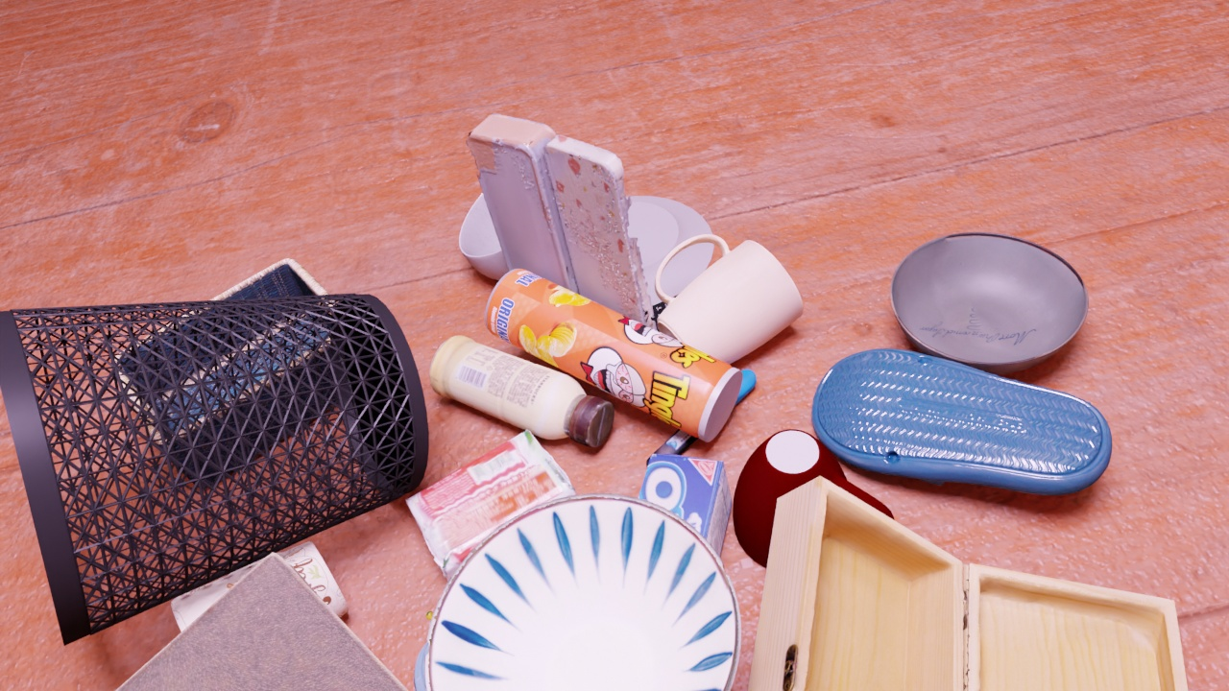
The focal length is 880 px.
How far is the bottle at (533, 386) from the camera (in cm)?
73.9
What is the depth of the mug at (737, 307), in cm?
74.9
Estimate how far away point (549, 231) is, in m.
0.712
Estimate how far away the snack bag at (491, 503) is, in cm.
68.0
